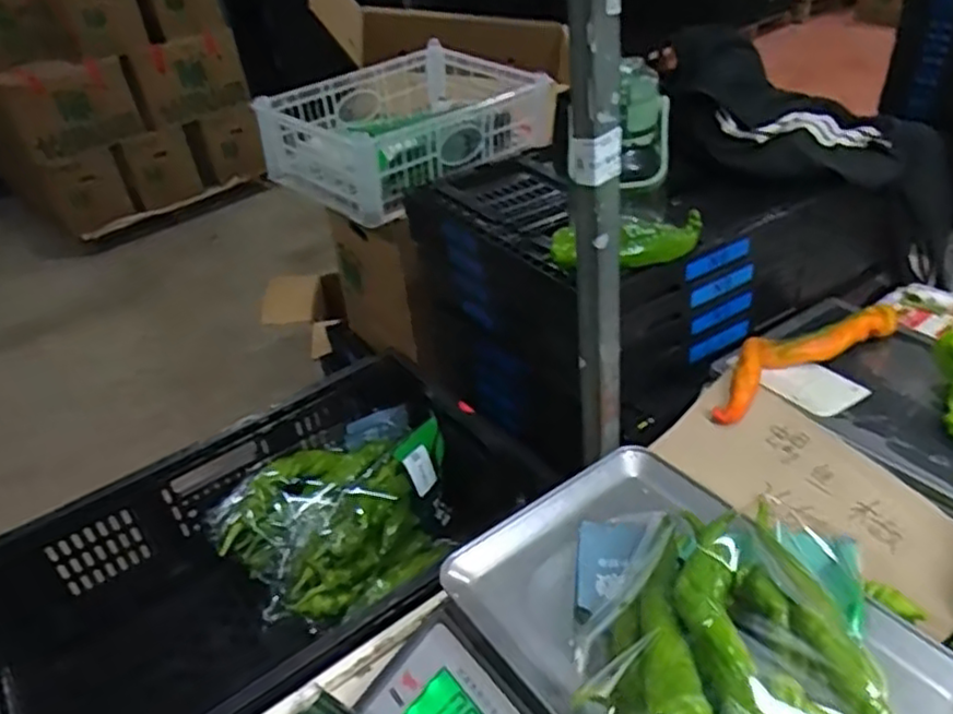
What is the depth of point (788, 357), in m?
0.784
